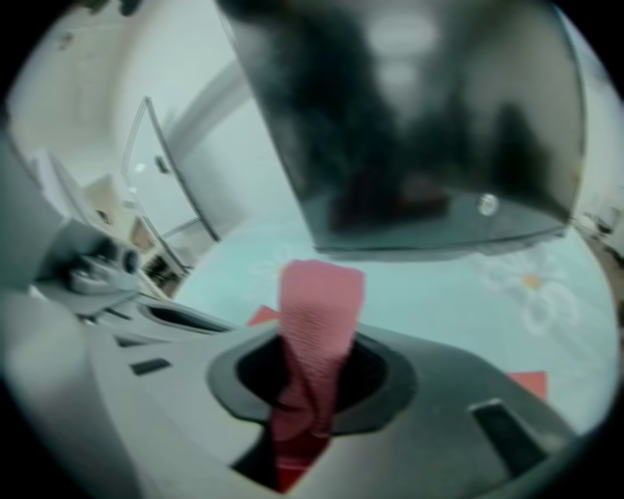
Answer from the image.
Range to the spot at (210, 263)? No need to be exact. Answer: Roughly 0.39 metres
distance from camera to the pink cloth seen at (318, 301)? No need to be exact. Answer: Roughly 0.07 metres
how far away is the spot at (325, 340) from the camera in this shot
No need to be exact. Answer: Roughly 0.07 metres
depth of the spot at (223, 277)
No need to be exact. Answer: Roughly 0.30 metres
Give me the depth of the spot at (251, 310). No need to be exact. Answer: Roughly 0.20 metres
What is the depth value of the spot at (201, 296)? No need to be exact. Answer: Roughly 0.27 metres
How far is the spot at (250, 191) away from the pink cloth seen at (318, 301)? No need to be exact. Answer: Roughly 1.00 metres
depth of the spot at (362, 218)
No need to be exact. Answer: Roughly 0.16 metres
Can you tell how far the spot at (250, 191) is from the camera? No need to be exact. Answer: Roughly 0.90 metres
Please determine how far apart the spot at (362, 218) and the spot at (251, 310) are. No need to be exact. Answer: Roughly 0.19 metres
